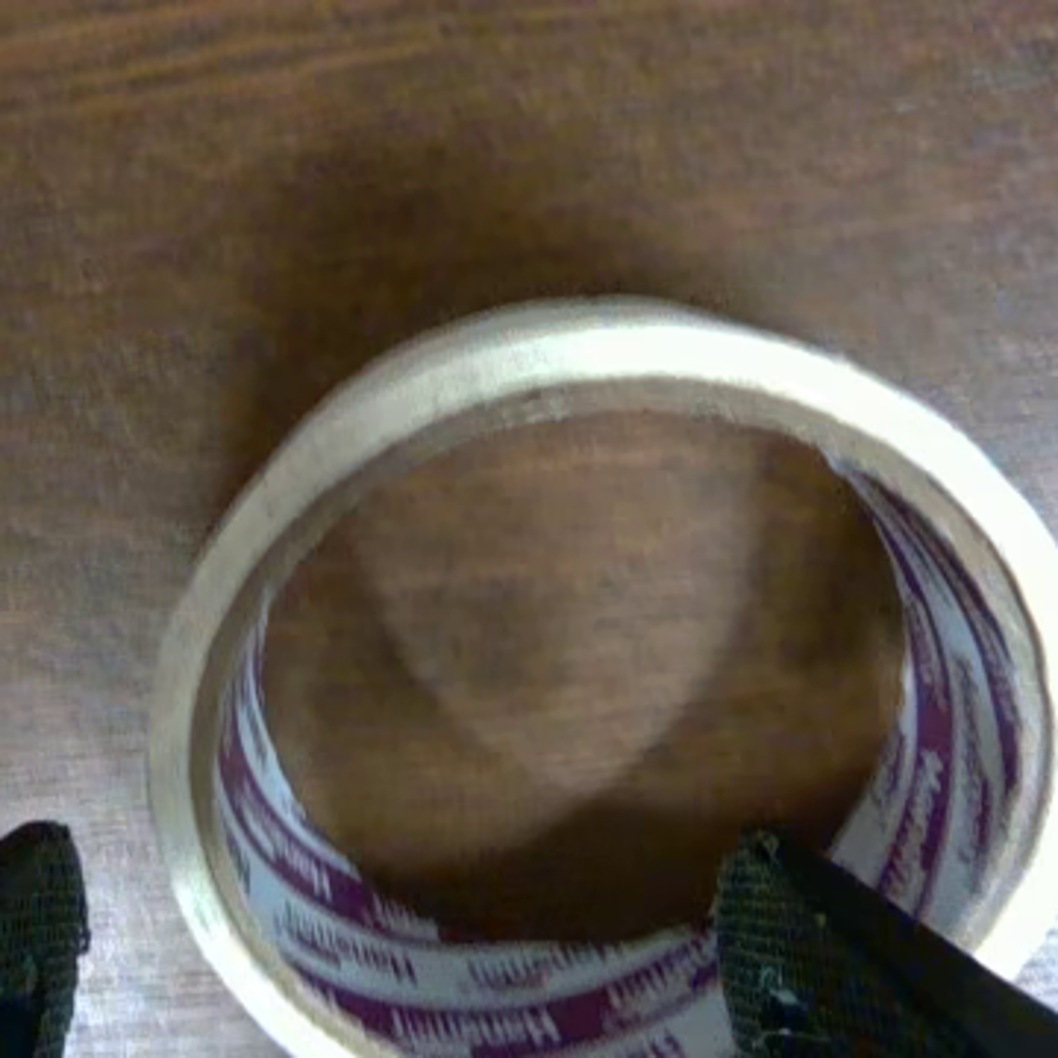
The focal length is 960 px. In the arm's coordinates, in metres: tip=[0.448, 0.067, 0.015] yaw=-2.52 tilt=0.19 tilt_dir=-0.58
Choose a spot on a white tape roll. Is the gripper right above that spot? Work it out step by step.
White tape roll: at (968, 833)
Where the gripper would land: (415, 740)
Gap right in the picture: about 0.057 m
Gap up in the picture: about 0.004 m
Picture right, in the arm's axes = (cos(yaw), sin(yaw)) = (cos(-2.52), sin(-2.52)) = (-0.813, -0.582)
Picture up, in the arm's axes = (-sin(yaw), cos(yaw)) = (0.582, -0.813)
Move = gap right * picture right + gap up * picture up = 0.057 * (-0.813, -0.582) + 0.004 * (0.582, -0.813) = (-0.044, -0.036) m
Goal = tip + move = (0.448, 0.067) + (-0.044, -0.036) = (0.404, 0.031) m
Length of the move = sqrt((-0.044)^2 + (-0.036)^2) = 0.057 m
Lined up (within 0.02 m)? 0.057 >= 0.02, so no
